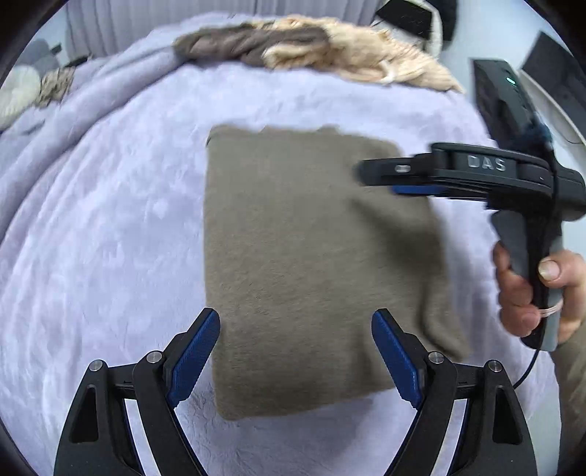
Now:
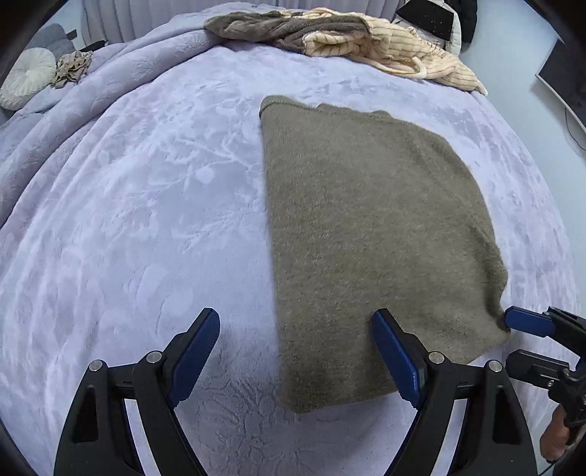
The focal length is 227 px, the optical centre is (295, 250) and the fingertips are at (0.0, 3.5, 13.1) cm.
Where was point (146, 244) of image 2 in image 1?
[115, 272]
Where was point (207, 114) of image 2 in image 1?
[164, 145]
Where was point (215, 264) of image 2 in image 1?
[167, 291]
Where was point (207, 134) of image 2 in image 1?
[163, 167]
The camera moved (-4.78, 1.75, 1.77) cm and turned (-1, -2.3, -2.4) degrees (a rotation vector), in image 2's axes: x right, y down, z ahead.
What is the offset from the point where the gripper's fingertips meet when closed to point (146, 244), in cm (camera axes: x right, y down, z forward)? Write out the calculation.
Match in image 1: (115, 272)
Lens distortion: too large to triangulate
Estimated depth: about 16.6 cm
Right of the camera: about -12.8 cm
Down from the camera: about -0.5 cm
From the fingertips = (right, down, depth) - fingertips = (-12.8, -0.5, 16.6) - (0.0, 3.5, 13.1) = (-12.8, -4.0, 3.5) cm
Would the fingertips close on that exact spot? no
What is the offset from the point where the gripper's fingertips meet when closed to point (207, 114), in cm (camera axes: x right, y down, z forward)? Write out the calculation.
Match in image 1: (164, 145)
Lens distortion: too large to triangulate
Estimated depth: about 22.6 cm
Right of the camera: about -10.7 cm
Down from the camera: about -16.7 cm
From the fingertips = (right, down, depth) - fingertips = (-10.7, -16.7, 22.6) - (0.0, 3.5, 13.1) = (-10.7, -20.2, 9.5) cm
Would the fingertips close on that exact spot? no
